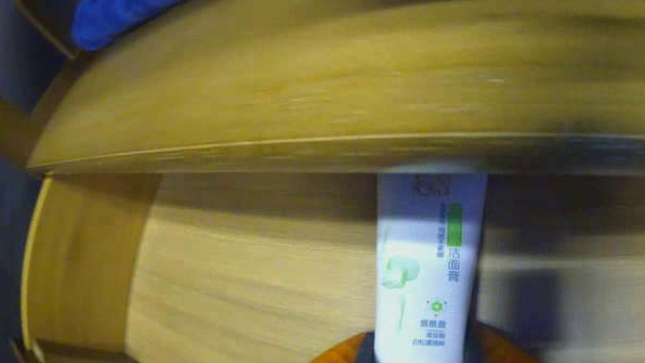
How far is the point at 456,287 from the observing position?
11.5 cm

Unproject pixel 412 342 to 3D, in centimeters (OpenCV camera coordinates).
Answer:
(3.0, 6.7, 11.3)

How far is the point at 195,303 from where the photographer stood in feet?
0.753

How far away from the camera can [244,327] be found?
0.208m

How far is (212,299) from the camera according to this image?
224mm

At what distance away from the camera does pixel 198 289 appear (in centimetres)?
23.1

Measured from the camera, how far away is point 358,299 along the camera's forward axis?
0.602ft

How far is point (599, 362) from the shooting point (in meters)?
0.111

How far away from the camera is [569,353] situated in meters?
0.119

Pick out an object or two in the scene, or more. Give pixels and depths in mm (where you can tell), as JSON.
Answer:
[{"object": "open drawer", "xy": [237, 280]}, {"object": "white tube", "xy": [425, 301], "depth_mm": 116}, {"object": "countertop", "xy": [473, 74]}]

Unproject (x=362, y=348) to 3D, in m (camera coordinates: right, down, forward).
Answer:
(0.012, 0.074, 0.123)
